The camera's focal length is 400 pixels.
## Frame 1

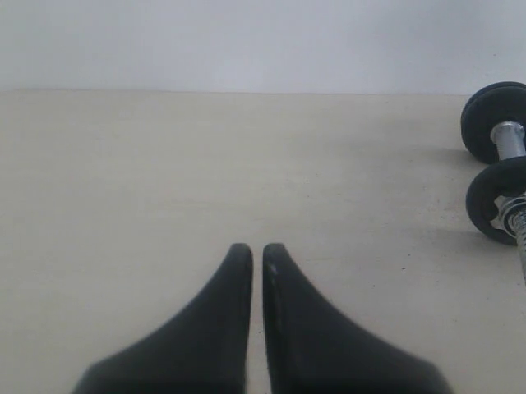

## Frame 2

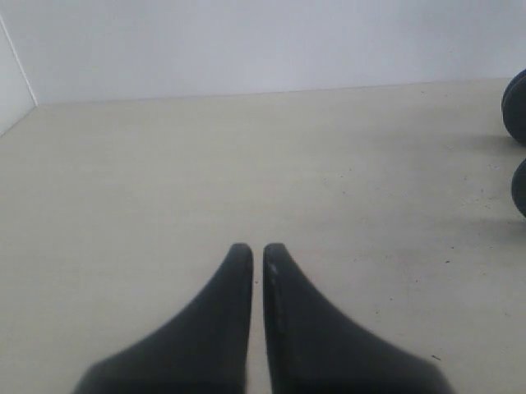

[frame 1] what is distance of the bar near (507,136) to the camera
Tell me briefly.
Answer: Depth: 0.431 meters.
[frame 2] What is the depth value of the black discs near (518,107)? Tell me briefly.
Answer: Approximately 0.439 meters.
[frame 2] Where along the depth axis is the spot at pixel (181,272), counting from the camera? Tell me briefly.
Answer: It's 0.355 meters away.
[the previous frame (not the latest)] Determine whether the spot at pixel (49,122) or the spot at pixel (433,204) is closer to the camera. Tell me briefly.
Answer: The spot at pixel (433,204) is closer to the camera.
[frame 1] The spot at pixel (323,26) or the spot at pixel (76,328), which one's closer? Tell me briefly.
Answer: The spot at pixel (76,328) is closer.
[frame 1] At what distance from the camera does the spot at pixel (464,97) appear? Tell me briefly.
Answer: The depth is 0.636 meters.
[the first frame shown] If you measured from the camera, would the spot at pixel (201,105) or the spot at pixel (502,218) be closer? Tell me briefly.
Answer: the spot at pixel (502,218)
